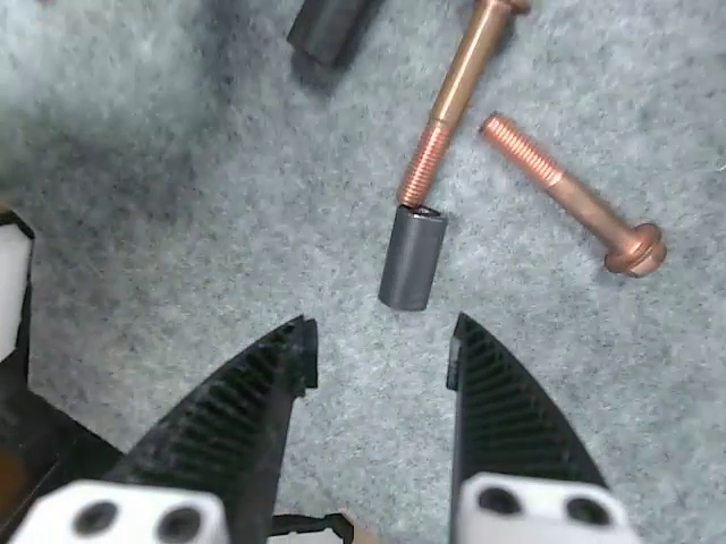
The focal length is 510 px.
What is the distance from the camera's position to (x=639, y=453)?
20.9 cm

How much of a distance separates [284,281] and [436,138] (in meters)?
0.07

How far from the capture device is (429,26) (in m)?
0.16

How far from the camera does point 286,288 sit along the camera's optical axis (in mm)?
191

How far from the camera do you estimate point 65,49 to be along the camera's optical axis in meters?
0.17

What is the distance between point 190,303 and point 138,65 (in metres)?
0.08

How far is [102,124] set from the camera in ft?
0.57

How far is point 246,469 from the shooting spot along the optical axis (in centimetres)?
8.8

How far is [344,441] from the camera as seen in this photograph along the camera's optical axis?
8.32 inches

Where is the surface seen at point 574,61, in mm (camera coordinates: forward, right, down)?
(162, 69, -64)

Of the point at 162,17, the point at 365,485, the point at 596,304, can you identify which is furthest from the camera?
the point at 365,485

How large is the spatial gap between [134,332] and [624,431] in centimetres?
19.6

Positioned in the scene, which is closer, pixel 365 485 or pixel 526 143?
pixel 526 143

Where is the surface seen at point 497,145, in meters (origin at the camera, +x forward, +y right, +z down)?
(0.167, 0.046, -0.039)

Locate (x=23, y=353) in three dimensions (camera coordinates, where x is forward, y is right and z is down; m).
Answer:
(0.199, -0.128, 0.034)

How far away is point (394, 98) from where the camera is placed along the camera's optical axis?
0.17 metres

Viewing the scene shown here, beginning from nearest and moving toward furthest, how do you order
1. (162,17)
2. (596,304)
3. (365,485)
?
(162,17) < (596,304) < (365,485)

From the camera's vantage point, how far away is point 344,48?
16.4cm

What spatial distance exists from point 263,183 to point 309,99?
0.03 meters

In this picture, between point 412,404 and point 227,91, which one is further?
point 412,404

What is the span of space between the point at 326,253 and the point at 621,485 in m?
0.16

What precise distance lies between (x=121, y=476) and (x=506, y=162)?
144 millimetres

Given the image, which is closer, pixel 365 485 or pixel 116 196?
pixel 116 196
